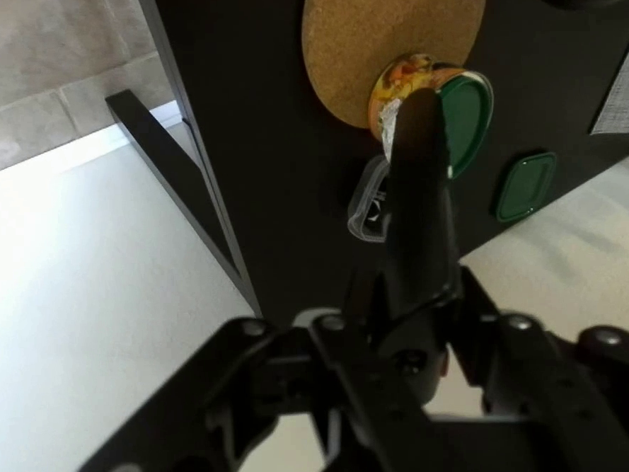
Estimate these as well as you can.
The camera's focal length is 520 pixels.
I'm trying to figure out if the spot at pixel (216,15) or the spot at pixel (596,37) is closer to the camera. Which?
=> The nearer one is the spot at pixel (216,15).
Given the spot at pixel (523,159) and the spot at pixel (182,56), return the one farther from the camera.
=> The spot at pixel (523,159) sits farther back.
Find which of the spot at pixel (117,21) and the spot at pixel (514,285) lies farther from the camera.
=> It would be the spot at pixel (117,21).
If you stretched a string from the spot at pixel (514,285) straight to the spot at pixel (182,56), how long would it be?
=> I get 469 millimeters.
